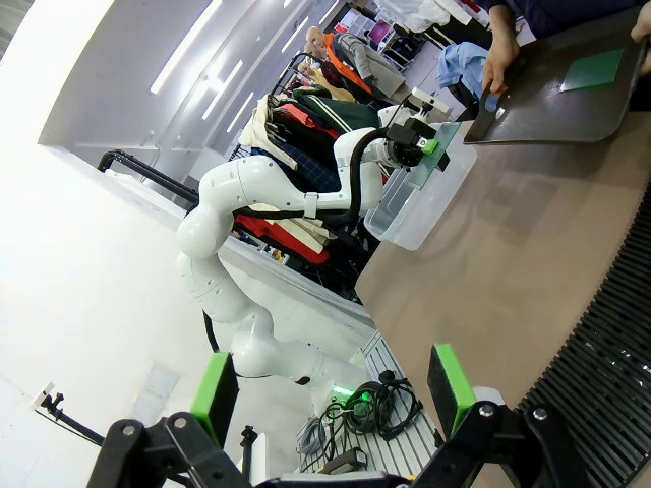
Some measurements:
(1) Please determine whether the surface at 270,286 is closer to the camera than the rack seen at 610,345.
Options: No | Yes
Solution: No
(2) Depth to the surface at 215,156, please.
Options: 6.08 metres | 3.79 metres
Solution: 6.08 metres
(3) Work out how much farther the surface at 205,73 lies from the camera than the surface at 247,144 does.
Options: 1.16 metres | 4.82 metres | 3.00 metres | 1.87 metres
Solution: 1.87 metres
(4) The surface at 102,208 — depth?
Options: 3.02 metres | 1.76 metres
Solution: 1.76 metres
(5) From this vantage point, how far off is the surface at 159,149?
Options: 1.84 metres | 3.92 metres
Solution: 3.92 metres
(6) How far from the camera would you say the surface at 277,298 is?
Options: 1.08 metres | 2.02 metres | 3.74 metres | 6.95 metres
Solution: 2.02 metres
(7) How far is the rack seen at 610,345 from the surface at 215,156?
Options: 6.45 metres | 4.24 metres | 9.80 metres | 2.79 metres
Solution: 6.45 metres
